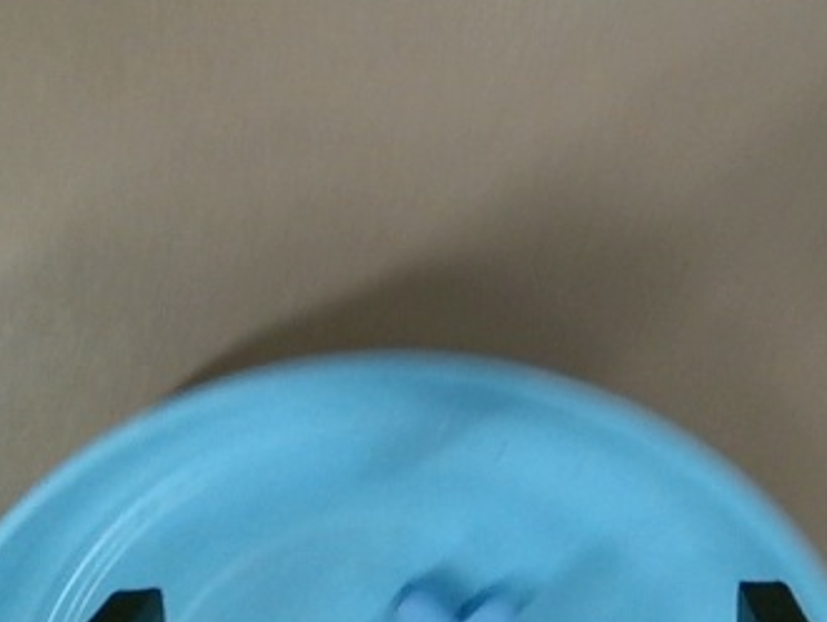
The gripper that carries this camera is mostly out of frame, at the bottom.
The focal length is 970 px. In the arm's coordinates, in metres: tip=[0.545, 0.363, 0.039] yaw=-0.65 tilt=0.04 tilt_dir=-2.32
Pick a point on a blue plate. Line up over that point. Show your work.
Blue plate: at (447, 573)
Where the gripper would land: (463, 510)
Offset right in the image ≈ -0.004 m
Offset up in the image ≈ -0.014 m
Image right, in the arm's axes = (cos(yaw), sin(yaw)) = (cos(-0.65), sin(-0.65)) = (0.796, -0.605)
Image up, in the arm's axes = (-sin(yaw), cos(yaw)) = (0.605, 0.796)
Move = offset right × image right + offset up × image up = -0.004 × (0.796, -0.605) + (-0.014) × (0.605, 0.796) = (-0.012, -0.009) m
New position = tip + move = (0.545, 0.363) + (-0.012, -0.009) = (0.533, 0.354) m
Length of the move = √((-0.012)² + (-0.009)²) = 0.015 m
Lined up already (within 0.02 m)? 0.015 < 0.02, so yes
